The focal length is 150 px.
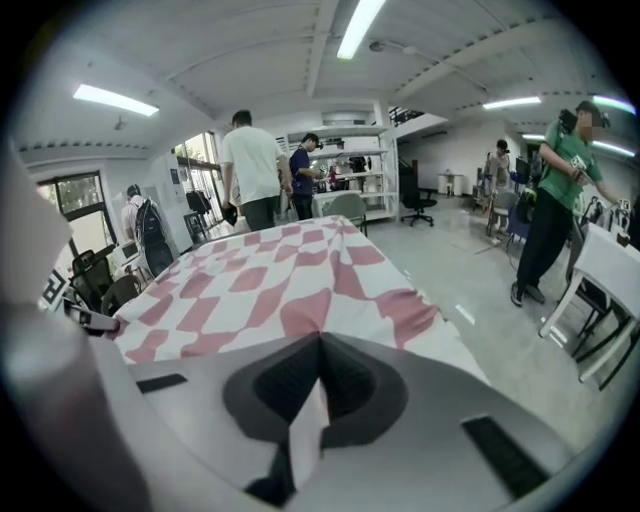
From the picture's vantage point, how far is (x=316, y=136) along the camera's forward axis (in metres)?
1.75

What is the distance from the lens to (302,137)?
229.4 centimetres

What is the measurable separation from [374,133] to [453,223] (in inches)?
94.43

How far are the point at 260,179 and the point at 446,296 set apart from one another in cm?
189.1

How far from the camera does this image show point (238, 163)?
1.10 m

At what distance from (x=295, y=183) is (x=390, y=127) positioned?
222.5 cm

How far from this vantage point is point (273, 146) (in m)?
1.23

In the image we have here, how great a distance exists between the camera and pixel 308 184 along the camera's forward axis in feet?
6.12

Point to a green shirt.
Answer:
(562, 190)

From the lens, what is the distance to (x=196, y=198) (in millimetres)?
3749

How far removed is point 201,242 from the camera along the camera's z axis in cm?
345.8

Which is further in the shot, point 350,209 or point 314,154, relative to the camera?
point 314,154

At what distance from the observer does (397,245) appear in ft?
6.48

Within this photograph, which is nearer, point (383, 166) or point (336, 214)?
point (336, 214)

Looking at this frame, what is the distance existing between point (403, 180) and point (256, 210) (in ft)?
9.01

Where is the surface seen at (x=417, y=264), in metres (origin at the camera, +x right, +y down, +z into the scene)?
(1.088, 0.087, 1.526)

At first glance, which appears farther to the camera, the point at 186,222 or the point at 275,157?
the point at 186,222

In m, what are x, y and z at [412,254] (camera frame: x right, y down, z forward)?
(1.137, -0.016, 1.703)
